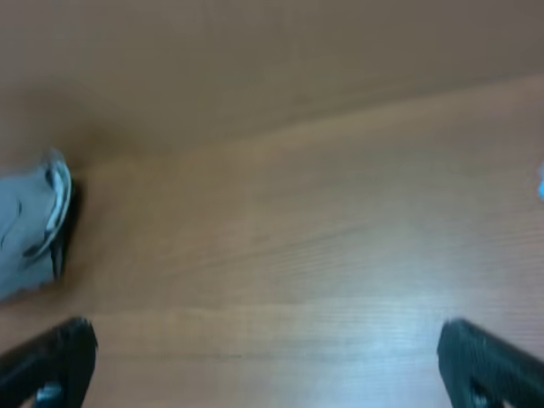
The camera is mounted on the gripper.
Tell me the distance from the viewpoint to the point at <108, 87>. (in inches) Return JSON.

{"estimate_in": 27.8}

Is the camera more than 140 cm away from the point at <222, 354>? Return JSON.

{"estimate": false}

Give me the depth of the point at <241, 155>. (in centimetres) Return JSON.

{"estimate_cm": 75.5}

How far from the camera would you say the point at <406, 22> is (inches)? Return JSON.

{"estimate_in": 23.0}

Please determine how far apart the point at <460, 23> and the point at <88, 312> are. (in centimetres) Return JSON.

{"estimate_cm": 82.7}

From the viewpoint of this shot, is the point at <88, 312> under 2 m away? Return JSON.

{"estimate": true}

